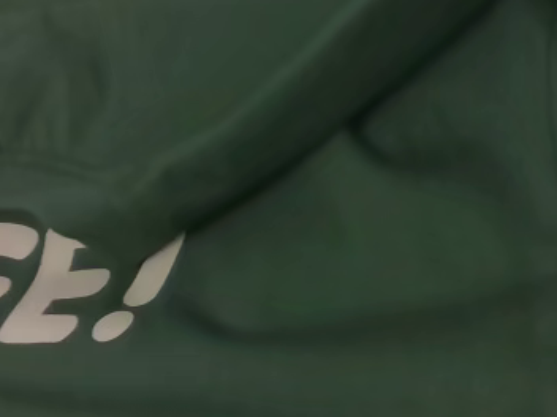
**Question:** farther from camera: the spot at pixel (492, 52) or the spot at pixel (217, 33)?
**Answer:** the spot at pixel (217, 33)

**Question:** Is it more than 18 inches from the camera to the spot at pixel (227, 106)?
**Answer:** nope

**Question:** How much greater is the camera distance to the spot at pixel (184, 294) than to the spot at pixel (423, 305)?
**Answer:** roughly 1.6 inches

